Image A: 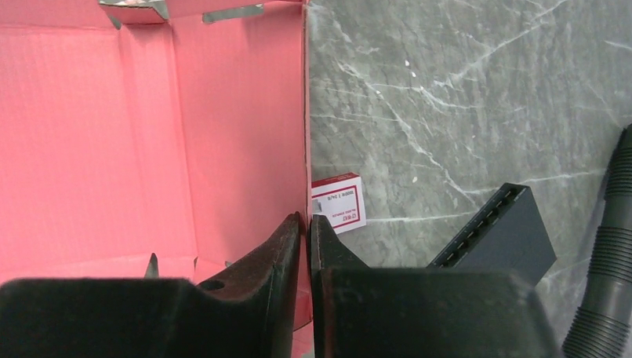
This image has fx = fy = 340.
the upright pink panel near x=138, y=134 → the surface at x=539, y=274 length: 373 mm
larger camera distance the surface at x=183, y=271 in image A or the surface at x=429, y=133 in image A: The surface at x=429, y=133 in image A
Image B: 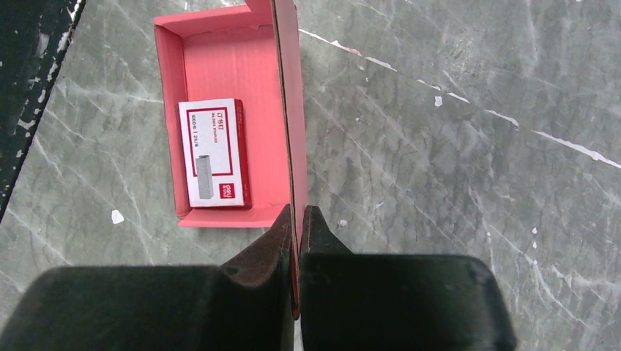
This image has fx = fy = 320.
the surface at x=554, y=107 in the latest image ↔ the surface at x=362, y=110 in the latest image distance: 144 mm
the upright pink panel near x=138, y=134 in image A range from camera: 182 mm
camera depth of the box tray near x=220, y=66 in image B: 213 mm
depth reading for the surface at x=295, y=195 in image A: 148 mm
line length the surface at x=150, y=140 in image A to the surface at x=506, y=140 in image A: 309 mm
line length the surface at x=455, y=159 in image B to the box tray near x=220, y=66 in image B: 178 mm
